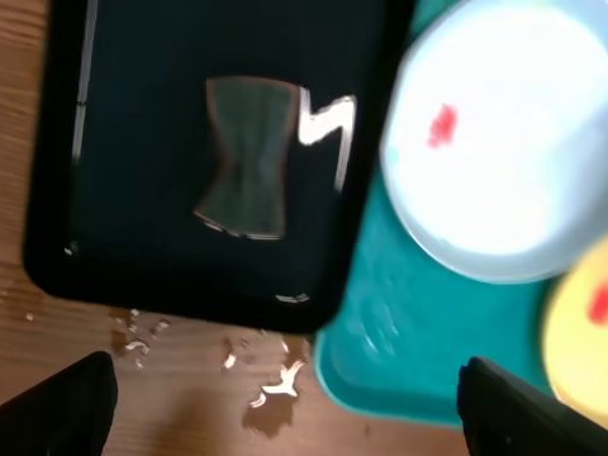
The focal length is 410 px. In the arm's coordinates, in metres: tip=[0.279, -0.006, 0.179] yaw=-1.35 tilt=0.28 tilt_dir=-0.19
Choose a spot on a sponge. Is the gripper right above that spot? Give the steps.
Sponge: pixel (247, 155)
Where the gripper would land: (257, 231)
Error right in the image ≈ -0.005 m
Error up in the image ≈ 0.046 m
Image right, in the arm's axes = (cos(yaw), sin(yaw)) = (cos(-1.35), sin(-1.35)) = (0.219, -0.976)
Image up, in the arm's axes = (-sin(yaw), cos(yaw)) = (0.976, 0.219)
Move = error right · image right + error up · image up = -0.005 · (0.219, -0.976) + 0.046 · (0.976, 0.219) = (0.044, 0.015) m
New position = tip + move = (0.279, -0.006) + (0.044, 0.015) = (0.323, 0.009) m
Length of the move = √(0.044² + 0.015²) = 0.046 m
Lined up (within 0.02 m)? 0.046 ≥ 0.02, so no
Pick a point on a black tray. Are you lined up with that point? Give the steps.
Black tray: pixel (136, 77)
Where the gripper would land: (257, 231)
Error right in the image ≈ -0.072 m
Error up in the image ≈ 0.091 m
Image right, in the arm's axes = (cos(yaw), sin(yaw)) = (cos(-1.35), sin(-1.35)) = (0.219, -0.976)
Image up, in the arm's axes = (-sin(yaw), cos(yaw)) = (0.976, 0.219)
Move = error right · image right + error up · image up = -0.072 · (0.219, -0.976) + 0.091 · (0.976, 0.219) = (0.073, 0.090) m
New position = tip + move = (0.279, -0.006) + (0.073, 0.090) = (0.352, 0.084) m
Length of the move = √(0.073² + 0.090²) = 0.116 m
Lined up (within 0.02 m)? 0.116 ≥ 0.02, so no
